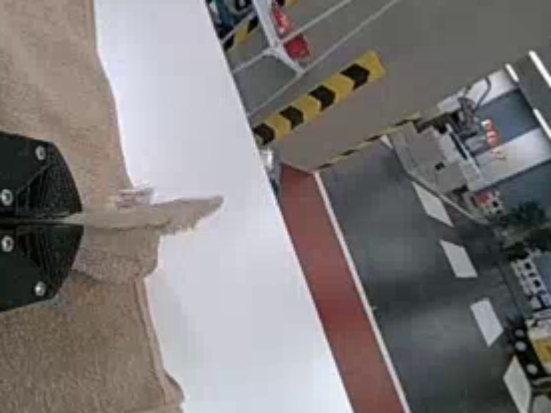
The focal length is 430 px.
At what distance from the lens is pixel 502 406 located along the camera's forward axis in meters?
4.761

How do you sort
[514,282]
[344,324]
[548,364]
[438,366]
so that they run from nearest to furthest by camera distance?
[344,324] → [438,366] → [548,364] → [514,282]

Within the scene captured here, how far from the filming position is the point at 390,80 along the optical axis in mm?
2291

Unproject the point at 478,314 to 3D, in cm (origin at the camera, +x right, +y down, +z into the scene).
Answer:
(267.8, 144.5, 605.2)

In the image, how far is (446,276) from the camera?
17.981ft

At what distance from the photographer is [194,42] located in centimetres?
50.6

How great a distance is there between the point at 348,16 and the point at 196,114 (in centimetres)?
202.7

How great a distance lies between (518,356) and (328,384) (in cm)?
816.3

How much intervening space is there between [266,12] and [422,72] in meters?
0.855

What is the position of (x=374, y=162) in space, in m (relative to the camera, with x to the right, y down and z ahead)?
(1.101, -0.496, 5.090)

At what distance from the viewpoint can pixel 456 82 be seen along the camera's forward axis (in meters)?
2.542

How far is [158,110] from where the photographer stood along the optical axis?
1.253 ft

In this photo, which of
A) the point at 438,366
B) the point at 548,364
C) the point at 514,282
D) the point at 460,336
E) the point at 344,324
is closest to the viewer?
the point at 344,324

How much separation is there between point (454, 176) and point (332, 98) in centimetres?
650.4

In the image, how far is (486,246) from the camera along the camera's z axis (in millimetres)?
9922

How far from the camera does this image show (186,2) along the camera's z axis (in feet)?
1.773

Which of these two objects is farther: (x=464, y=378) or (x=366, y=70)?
(x=464, y=378)

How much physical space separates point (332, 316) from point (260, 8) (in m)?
1.647

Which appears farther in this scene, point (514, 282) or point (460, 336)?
point (514, 282)

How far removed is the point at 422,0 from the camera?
2029mm

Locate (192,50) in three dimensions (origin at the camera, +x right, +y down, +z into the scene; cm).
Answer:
(-9.6, -17.8, 49.1)

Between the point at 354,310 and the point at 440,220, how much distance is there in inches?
186.25
